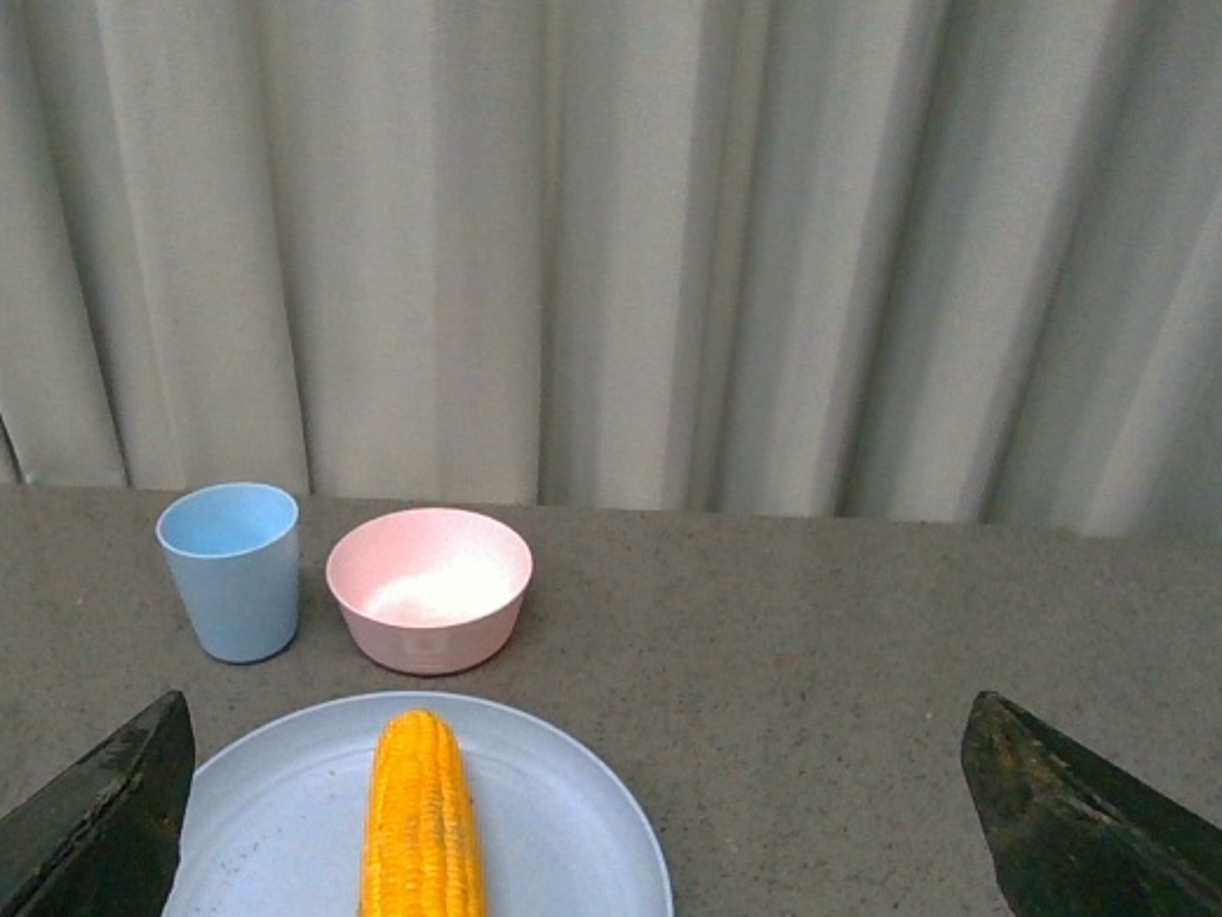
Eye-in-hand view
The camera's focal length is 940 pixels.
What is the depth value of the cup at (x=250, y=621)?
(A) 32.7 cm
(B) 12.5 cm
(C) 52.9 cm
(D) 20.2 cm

(C) 52.9 cm

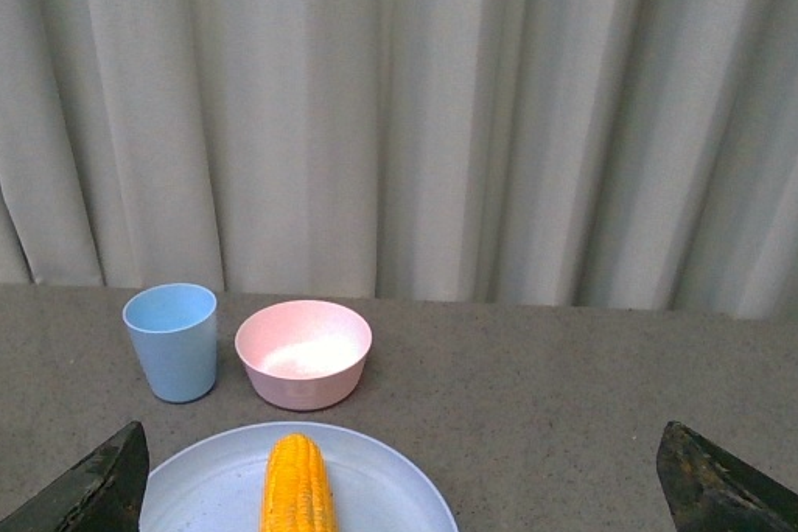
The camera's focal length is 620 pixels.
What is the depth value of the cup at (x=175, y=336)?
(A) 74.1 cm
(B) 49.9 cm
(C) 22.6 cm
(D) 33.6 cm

(B) 49.9 cm

